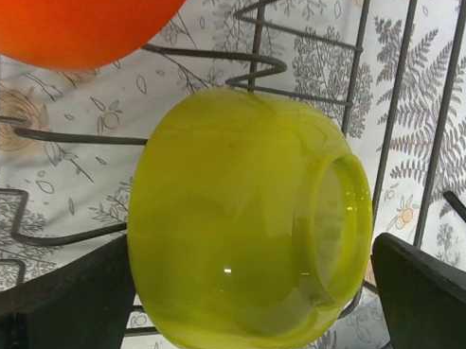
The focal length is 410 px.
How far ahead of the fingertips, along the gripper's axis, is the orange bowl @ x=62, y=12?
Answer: 1.7 centimeters
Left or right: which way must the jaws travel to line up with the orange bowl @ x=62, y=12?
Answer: left
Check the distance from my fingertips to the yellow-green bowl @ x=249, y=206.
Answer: 2.7 centimeters
